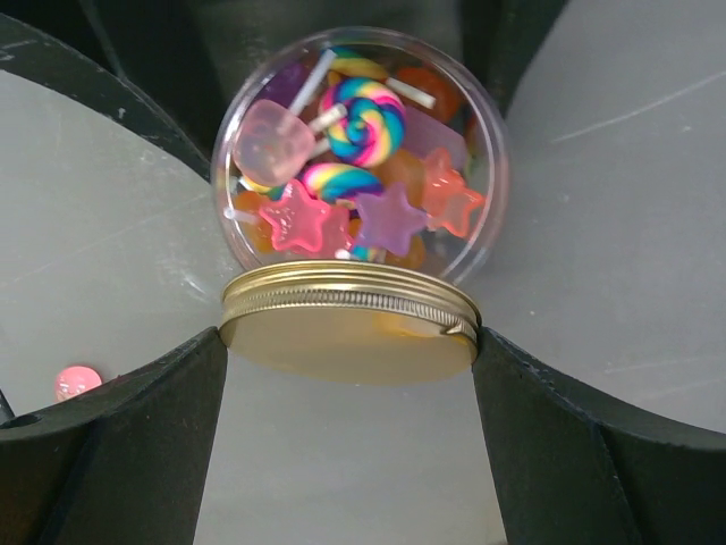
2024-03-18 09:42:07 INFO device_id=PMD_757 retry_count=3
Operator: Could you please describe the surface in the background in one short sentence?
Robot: It is a plain grey surface with some light scratches and marks.
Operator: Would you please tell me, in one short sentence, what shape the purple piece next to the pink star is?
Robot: It is shaped like a star.
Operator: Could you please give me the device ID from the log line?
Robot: The device ID is PMD_757.
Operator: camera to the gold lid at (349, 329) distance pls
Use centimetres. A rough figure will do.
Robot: It's 12 cm away.
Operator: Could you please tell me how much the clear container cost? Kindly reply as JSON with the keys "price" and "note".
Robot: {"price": null, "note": "The price can't be told from the photo."}
